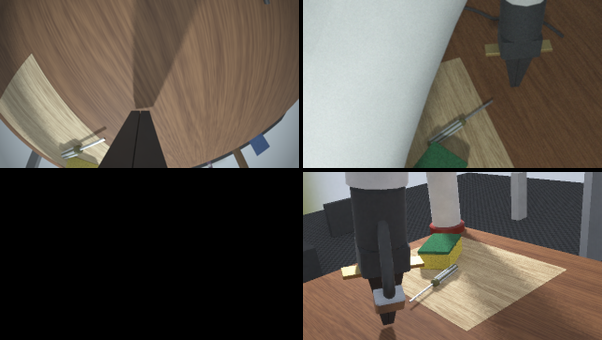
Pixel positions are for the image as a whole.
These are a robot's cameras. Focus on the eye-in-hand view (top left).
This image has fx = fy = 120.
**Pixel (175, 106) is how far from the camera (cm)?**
Roughly 11.2cm.

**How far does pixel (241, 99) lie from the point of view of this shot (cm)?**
I'd estimate 11.8cm.

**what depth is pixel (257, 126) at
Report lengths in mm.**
Looks like 180mm.

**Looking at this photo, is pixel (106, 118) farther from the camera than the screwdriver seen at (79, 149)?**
no

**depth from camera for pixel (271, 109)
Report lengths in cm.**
Pixel (271, 109) sits about 15.3cm away.

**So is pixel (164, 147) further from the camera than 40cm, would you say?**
no

